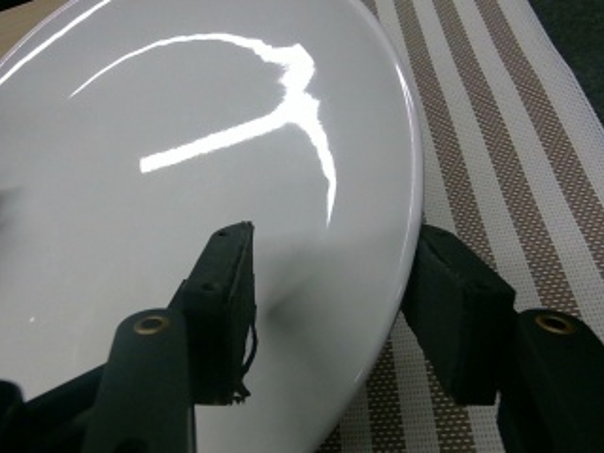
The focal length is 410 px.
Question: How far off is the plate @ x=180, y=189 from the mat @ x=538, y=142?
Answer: 0.160 meters.

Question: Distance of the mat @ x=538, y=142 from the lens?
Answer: 0.189 meters.

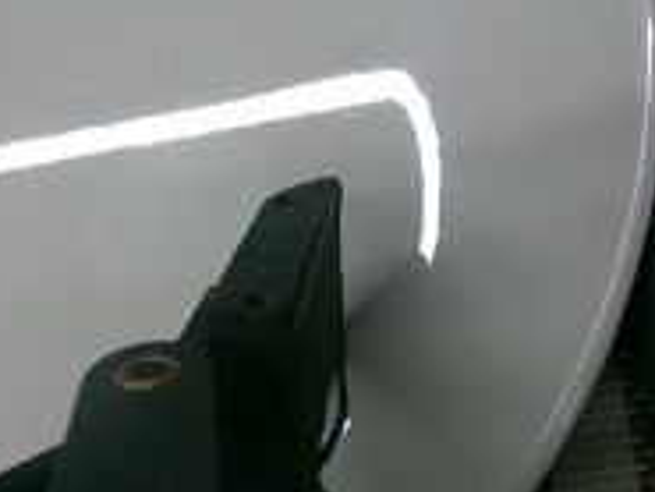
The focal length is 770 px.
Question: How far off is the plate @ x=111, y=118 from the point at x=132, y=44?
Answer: 0.016 meters.

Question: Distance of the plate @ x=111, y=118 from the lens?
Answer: 0.133 meters.

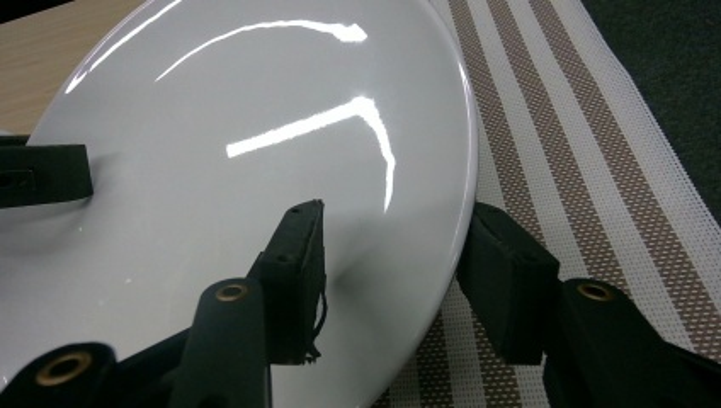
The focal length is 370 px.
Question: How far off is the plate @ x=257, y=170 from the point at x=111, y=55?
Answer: 0.107 meters.

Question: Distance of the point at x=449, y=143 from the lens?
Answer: 0.090 meters.

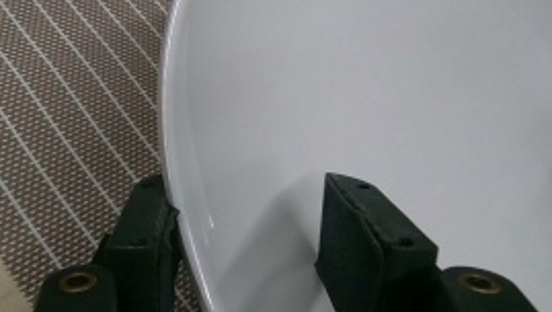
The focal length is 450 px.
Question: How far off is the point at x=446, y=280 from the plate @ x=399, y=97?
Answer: 0.084 meters.

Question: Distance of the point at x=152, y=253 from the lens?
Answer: 0.069 meters.

